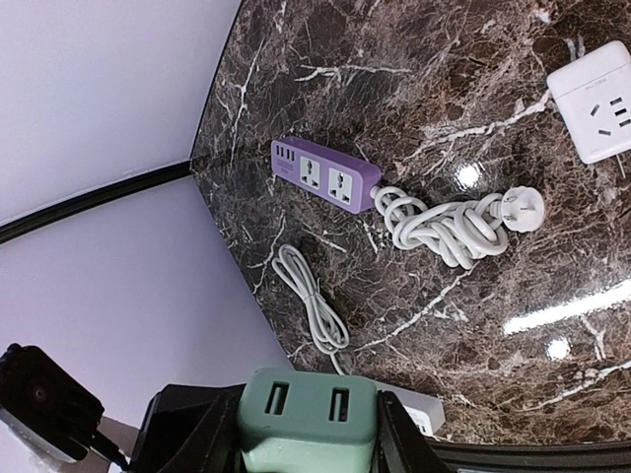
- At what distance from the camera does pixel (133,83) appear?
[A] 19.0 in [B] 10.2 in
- [A] 19.0 in
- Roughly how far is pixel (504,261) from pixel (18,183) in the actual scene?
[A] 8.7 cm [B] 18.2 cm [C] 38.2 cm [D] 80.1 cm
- [D] 80.1 cm
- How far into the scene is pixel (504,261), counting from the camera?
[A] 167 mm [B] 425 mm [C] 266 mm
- [C] 266 mm
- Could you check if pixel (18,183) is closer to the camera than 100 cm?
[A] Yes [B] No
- [A] Yes
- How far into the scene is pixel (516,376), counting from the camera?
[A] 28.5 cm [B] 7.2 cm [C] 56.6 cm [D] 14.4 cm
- [A] 28.5 cm
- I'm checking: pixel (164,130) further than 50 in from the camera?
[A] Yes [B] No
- [B] No
